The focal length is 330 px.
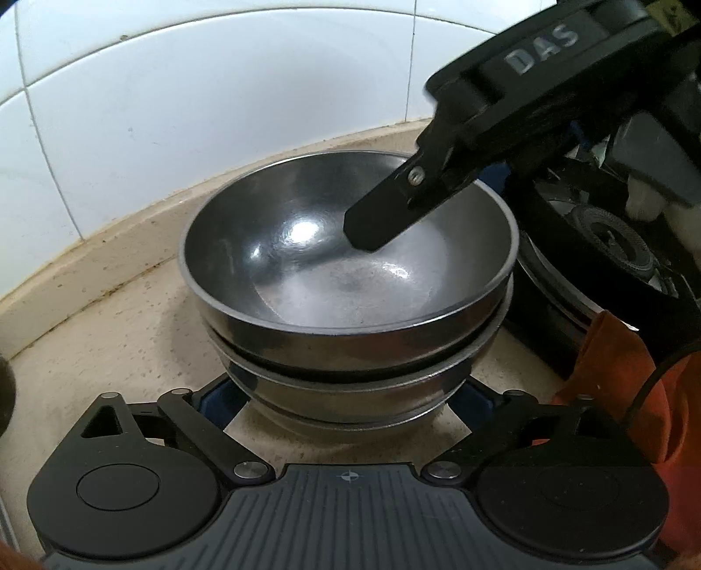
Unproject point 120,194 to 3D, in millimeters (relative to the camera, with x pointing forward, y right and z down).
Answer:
(200, -177, -81)

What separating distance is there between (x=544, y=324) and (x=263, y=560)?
17.7cm

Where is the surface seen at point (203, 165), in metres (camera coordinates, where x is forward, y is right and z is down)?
(0.237, -0.119, -0.110)

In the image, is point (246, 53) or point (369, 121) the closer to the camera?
point (246, 53)

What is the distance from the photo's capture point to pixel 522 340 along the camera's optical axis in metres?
0.18

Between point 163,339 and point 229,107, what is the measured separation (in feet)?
0.60

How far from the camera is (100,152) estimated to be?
171 millimetres

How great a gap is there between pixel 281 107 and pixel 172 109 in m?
0.10

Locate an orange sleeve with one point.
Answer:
(622, 386)

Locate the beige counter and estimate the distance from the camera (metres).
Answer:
(110, 333), 0.173 metres

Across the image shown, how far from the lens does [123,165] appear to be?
190mm

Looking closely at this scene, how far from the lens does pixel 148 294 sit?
0.647ft

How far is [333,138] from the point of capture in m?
0.30

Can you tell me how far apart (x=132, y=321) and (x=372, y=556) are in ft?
0.67

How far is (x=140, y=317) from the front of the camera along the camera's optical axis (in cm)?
18.4

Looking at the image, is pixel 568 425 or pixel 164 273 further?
pixel 164 273

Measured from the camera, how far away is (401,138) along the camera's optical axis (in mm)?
342

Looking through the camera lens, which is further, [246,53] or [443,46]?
[443,46]

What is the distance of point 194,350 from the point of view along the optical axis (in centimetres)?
17.0
